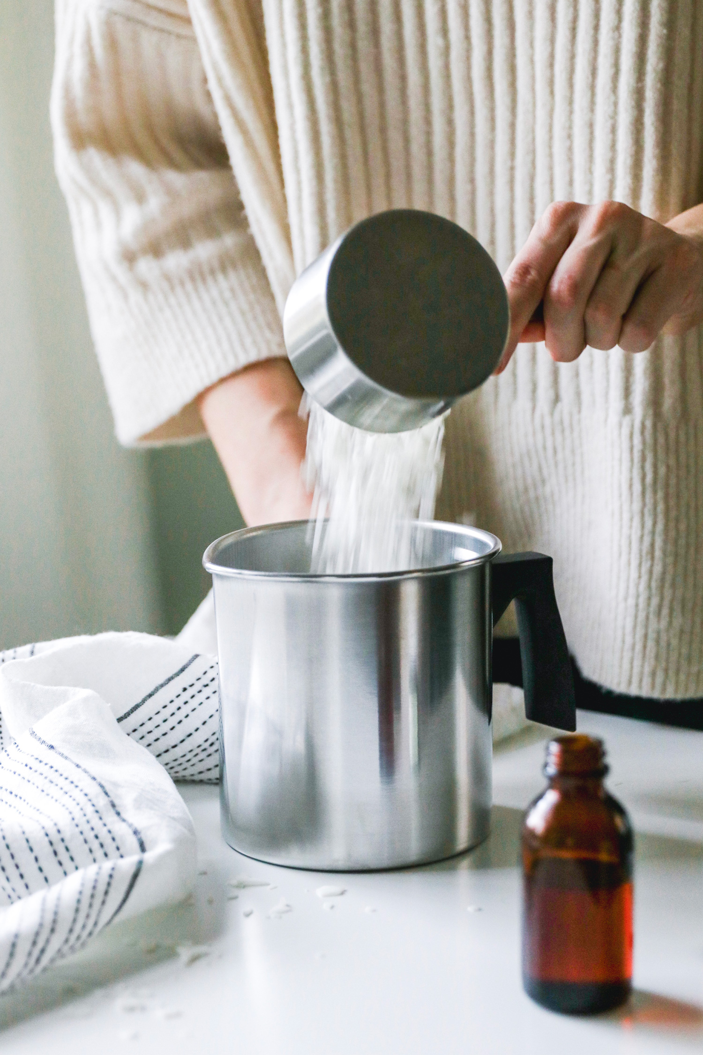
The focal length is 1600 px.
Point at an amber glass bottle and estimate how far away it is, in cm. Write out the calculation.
Pixel: (577, 885)
Endpoints: (574, 735), (581, 1014)
Span in the image = sqrt((581 - 574)**2 + (1014 - 735)**2) = 279 px
True span ~ 9.3 cm
Distance from the camera = focal length * true span / span in the image = 1600 * 9.3 / 279 = 53.3 cm
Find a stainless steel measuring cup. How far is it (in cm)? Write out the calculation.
Pixel: (371, 695)
Endpoints: (226, 834), (532, 553)
Span in the image = sqrt((532 - 226)**2 + (834 - 553)**2) = 415 px
True span ~ 16.7 cm
Distance from the camera = focal length * true span / span in the image = 1600 * 16.7 / 415 = 64.4 cm
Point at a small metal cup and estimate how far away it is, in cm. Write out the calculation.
Pixel: (395, 321)
Endpoints: (307, 390), (486, 253)
Span in the image = sqrt((486 - 307)**2 + (390 - 253)**2) = 225 px
True span ~ 8.3 cm
Distance from the camera = focal length * true span / span in the image = 1600 * 8.3 / 225 = 59.0 cm
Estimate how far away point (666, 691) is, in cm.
86.1
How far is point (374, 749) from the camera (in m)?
0.630
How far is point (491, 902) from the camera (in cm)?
61.8
